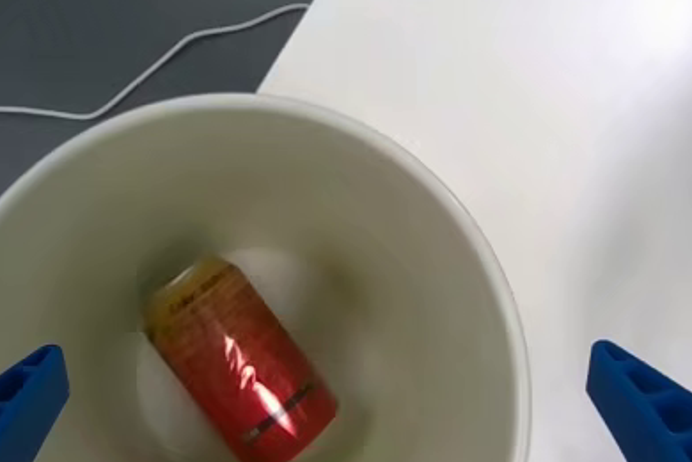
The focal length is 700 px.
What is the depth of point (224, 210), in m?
0.374
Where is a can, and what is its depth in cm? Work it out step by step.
Position in the image: (240, 368)
Opposite edges: (176, 277), (303, 452)
Apparent size = √((303 − 176)² + (452 − 277)²) = 216 px
True size ≈ 12.0 cm
Distance from the camera = focal length × true size / apparent size = 700 × 12.0 / 216 = 38.9 cm
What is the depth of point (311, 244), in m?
0.415
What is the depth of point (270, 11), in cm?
136.4
